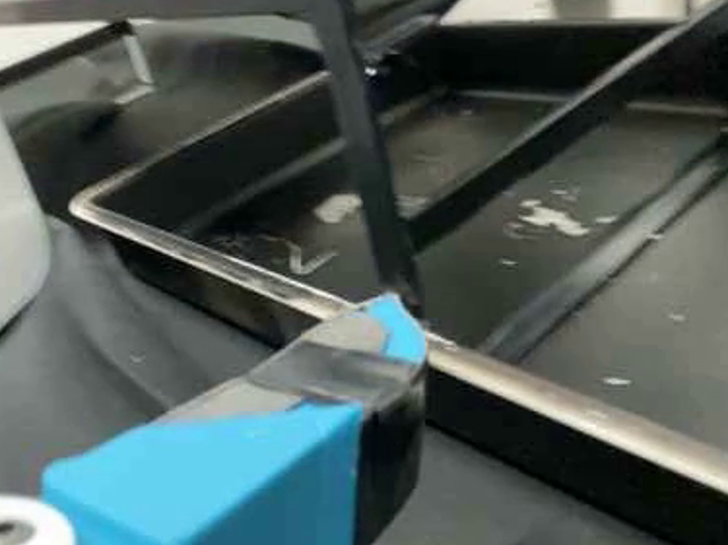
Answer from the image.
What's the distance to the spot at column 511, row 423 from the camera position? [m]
Depth: 0.234m.
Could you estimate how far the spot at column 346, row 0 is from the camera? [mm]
217mm or so.
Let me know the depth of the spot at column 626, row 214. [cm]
About 36.3cm from the camera.
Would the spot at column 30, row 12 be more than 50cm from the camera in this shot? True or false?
False
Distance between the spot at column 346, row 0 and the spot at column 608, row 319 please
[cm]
approx 15.0cm
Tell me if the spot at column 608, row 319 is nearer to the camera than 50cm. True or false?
True
